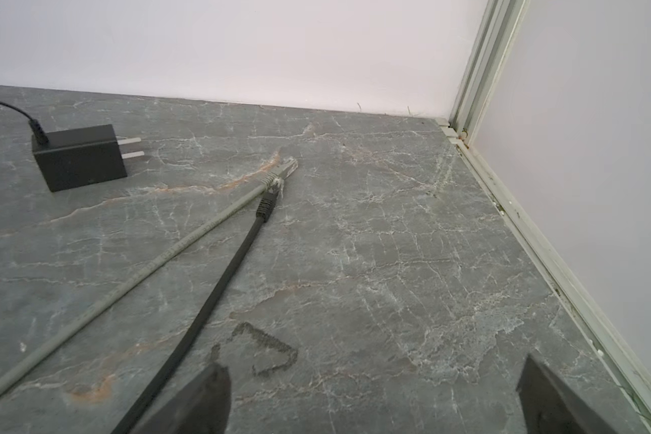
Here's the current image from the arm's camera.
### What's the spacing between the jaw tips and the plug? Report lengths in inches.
11.0 in

